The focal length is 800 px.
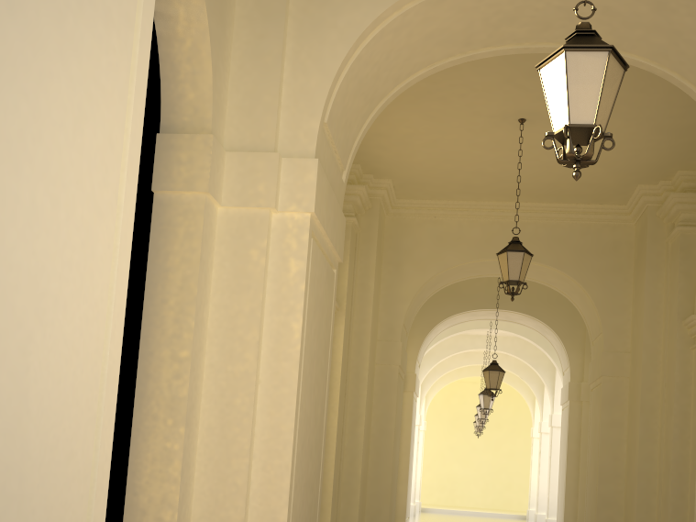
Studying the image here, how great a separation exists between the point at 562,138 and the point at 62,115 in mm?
2887

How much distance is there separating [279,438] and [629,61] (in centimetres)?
475

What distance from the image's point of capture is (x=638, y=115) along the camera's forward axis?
11119 mm

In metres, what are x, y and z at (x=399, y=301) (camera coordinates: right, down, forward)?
(0.94, 0.74, 14.75)

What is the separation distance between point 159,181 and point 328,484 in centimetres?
753

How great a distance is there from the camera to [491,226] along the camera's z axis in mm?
14875

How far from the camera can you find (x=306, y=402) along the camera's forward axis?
635 centimetres

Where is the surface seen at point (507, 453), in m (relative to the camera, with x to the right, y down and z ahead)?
(8.02, 9.58, 39.21)

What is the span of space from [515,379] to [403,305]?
2153cm

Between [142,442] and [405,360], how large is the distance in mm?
10257

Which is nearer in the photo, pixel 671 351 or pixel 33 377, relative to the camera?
pixel 33 377

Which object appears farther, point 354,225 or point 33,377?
point 354,225

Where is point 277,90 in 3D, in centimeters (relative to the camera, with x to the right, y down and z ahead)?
(-54, -129, 652)

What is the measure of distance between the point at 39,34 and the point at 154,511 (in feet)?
12.7

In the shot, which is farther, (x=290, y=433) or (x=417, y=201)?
(x=417, y=201)

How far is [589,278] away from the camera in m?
14.4

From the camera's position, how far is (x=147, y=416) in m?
5.68

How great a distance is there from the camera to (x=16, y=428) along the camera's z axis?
2.28 meters

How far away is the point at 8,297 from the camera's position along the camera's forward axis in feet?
7.42

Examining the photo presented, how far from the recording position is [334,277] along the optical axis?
24.4 ft

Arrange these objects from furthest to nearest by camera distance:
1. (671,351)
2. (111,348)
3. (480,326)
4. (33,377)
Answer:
(480,326)
(671,351)
(111,348)
(33,377)

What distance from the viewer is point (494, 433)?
39.6 metres

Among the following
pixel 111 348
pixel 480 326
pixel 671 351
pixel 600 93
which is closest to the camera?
pixel 111 348
